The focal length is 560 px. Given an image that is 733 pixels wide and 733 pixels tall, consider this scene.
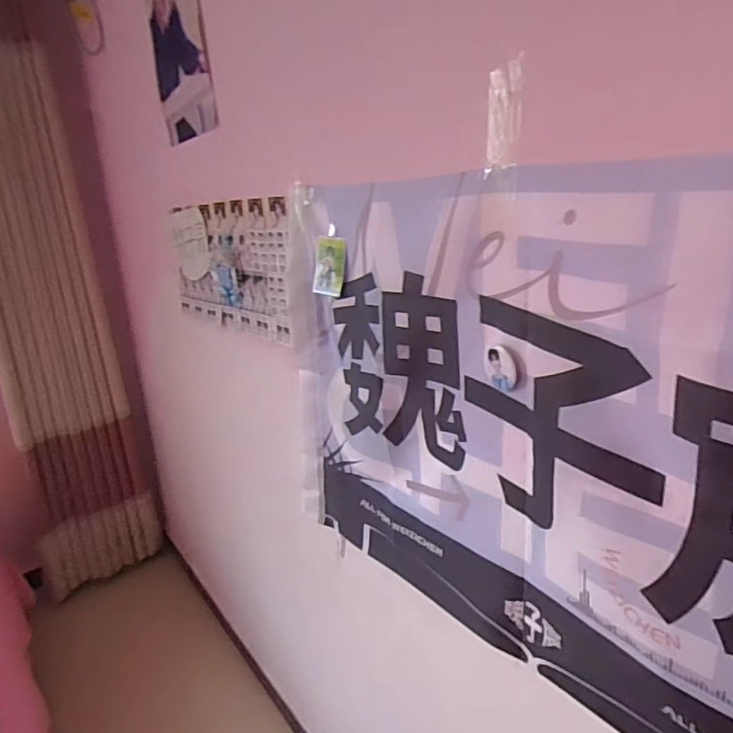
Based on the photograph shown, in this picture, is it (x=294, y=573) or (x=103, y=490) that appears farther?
(x=103, y=490)

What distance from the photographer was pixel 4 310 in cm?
180.6

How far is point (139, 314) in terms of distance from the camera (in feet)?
7.083

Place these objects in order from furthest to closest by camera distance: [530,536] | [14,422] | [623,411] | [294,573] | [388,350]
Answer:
1. [14,422]
2. [294,573]
3. [388,350]
4. [530,536]
5. [623,411]

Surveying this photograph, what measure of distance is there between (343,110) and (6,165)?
3.951 feet

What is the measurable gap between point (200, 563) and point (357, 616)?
1185 millimetres

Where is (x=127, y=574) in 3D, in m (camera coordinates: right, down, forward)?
(-1.037, 0.904, 2.426)

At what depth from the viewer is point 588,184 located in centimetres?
52.3

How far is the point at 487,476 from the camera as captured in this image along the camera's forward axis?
724mm

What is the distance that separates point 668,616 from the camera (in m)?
0.549

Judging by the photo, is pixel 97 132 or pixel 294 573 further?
pixel 97 132

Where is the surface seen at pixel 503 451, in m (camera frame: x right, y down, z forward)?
(0.170, 0.105, 0.693)

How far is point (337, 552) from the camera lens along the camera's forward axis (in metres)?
1.118

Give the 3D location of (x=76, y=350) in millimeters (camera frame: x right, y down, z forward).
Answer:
(-1064, -58, 2049)

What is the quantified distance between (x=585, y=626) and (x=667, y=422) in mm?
286

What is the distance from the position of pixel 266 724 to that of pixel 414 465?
1.366 metres

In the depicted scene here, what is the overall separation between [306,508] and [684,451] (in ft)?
2.544

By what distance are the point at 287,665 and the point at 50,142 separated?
1822mm

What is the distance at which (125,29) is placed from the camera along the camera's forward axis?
177.7cm

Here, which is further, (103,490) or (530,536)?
(103,490)

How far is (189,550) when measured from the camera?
86.78 inches

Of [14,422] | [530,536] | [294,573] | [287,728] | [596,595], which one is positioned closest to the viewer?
[596,595]

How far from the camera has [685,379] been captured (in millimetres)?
484
